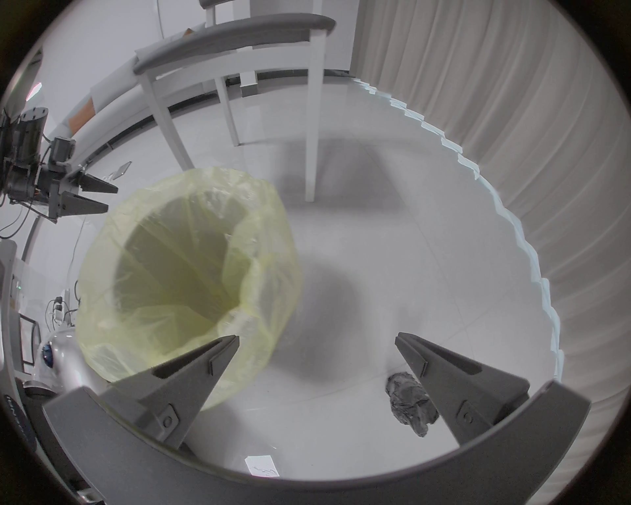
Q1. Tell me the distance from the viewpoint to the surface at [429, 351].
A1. 6.2 centimeters

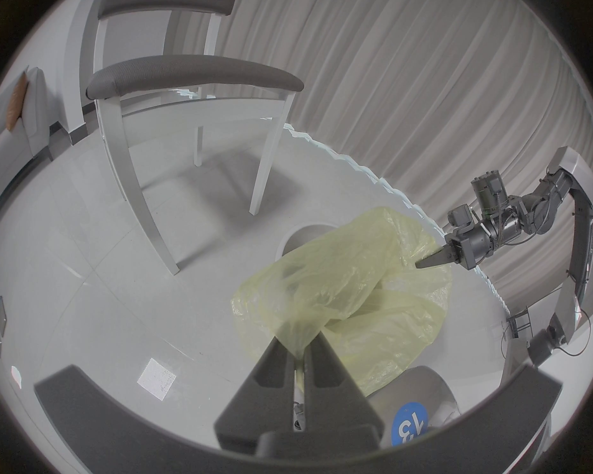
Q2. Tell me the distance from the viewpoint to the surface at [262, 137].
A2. 100.2 centimeters

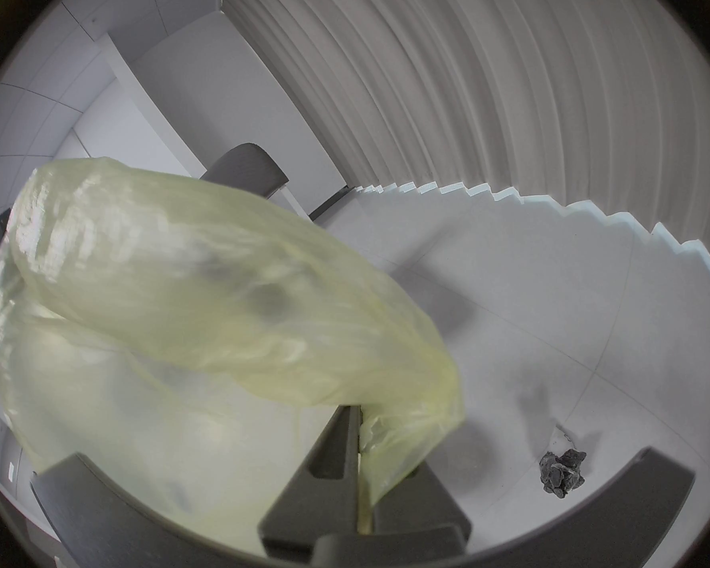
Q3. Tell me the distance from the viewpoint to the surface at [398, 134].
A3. 121.8 centimeters

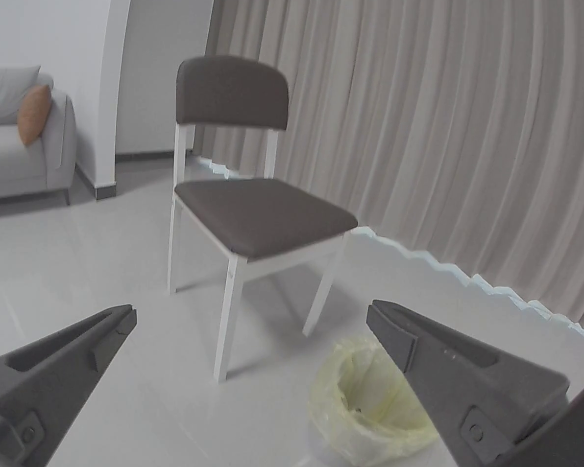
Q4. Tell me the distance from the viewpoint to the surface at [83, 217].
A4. 104.9 centimeters

